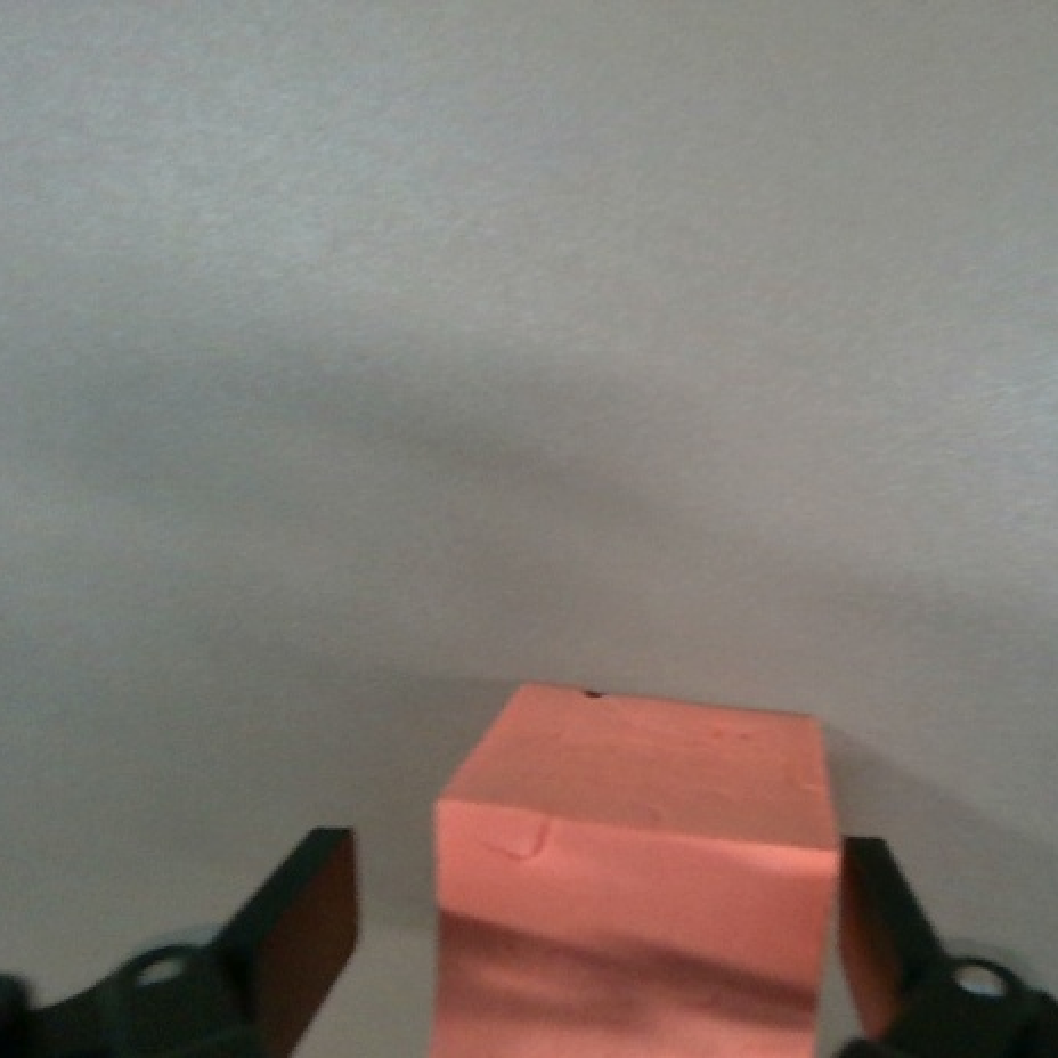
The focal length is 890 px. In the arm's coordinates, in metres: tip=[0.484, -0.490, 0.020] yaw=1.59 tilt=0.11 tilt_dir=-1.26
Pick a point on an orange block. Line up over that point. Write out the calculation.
Orange block: at (628, 901)
Spot straight below the gripper: (599, 891)
Offset right in the picture ≈ 0.010 m
Offset up in the picture ≈ 0.015 m
Picture right, in the arm's axes = (cos(yaw), sin(yaw)) = (cos(1.59), sin(1.59)) = (-0.019, 1.000)
Picture up, in the arm's axes = (-sin(yaw), cos(yaw)) = (-1.000, -0.019)
Move = offset right × picture right + offset up × picture up = 0.010 × (-0.019, 1.000) + 0.015 × (-1.000, -0.019) = (-0.015, 0.010) m
New position = tip + move = (0.484, -0.490) + (-0.015, 0.010) = (0.469, -0.480) m
Length of the move = √((-0.015)² + 0.010²) = 0.018 m
Lined up before the move (within 0.02 m)? 0.018 < 0.02, so yes
